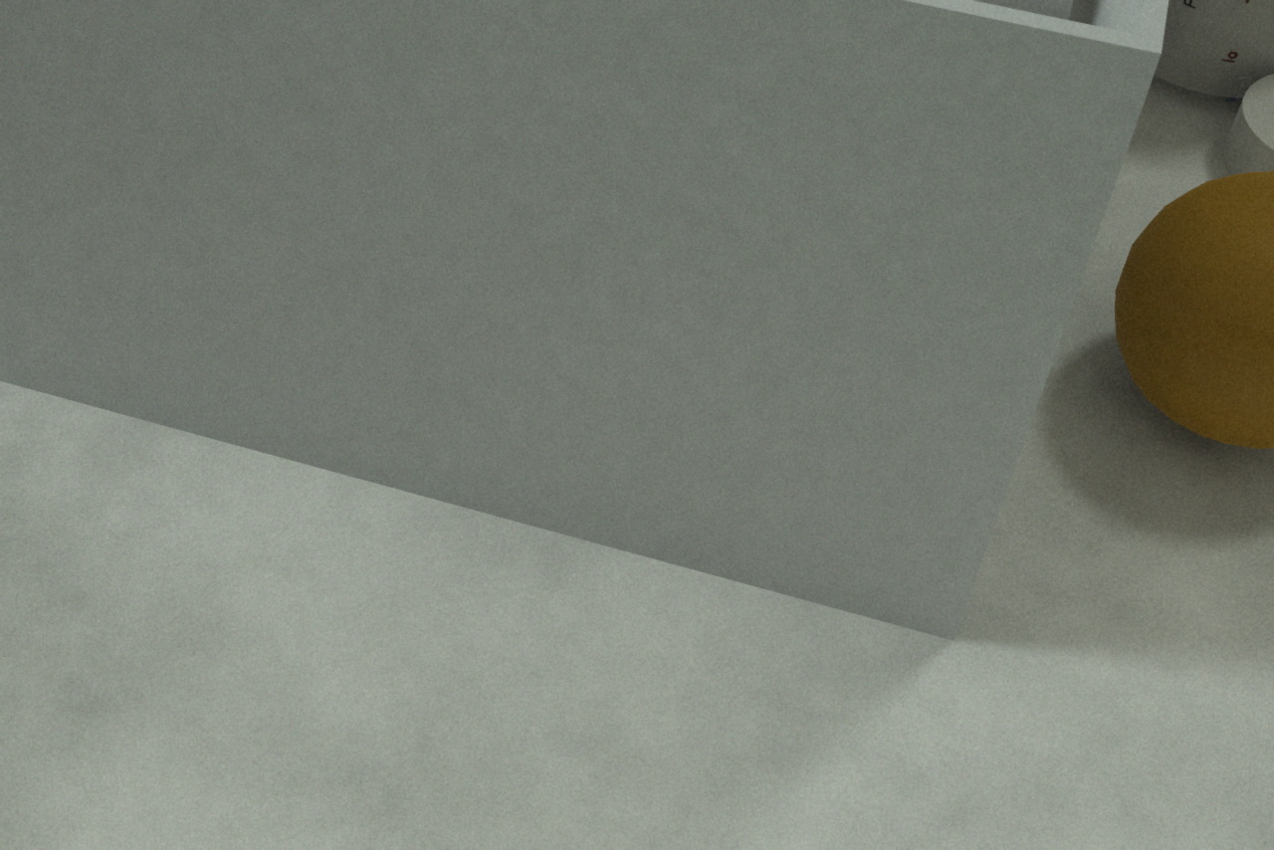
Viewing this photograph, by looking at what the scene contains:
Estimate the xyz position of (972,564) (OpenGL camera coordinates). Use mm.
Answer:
(76, -32, -359)

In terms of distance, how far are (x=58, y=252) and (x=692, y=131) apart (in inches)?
6.67

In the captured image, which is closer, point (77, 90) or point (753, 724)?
point (77, 90)

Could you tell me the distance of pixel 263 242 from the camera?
350mm

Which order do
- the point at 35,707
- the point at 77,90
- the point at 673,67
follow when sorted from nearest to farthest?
1. the point at 673,67
2. the point at 77,90
3. the point at 35,707

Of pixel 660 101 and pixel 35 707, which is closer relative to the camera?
pixel 660 101

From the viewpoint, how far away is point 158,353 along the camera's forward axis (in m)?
0.39

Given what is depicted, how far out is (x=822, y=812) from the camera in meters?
0.35

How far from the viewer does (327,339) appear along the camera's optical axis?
0.37 meters

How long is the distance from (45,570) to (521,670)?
0.12 m

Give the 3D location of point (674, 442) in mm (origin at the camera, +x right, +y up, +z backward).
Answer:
(8, -4, -358)

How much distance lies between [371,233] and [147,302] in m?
0.07

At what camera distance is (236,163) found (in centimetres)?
33.5

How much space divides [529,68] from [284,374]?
0.12 m

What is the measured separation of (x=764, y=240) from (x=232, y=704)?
0.16m

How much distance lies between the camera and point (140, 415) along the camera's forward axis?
0.41 meters

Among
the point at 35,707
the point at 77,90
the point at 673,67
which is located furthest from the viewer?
the point at 35,707

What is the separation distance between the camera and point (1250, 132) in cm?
48.8

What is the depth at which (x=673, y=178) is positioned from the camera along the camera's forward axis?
302 mm

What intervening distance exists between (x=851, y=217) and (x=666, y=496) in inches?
3.98

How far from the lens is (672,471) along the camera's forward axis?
0.37 meters

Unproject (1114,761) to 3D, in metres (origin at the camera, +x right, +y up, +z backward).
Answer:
(0.109, -0.077, -0.361)
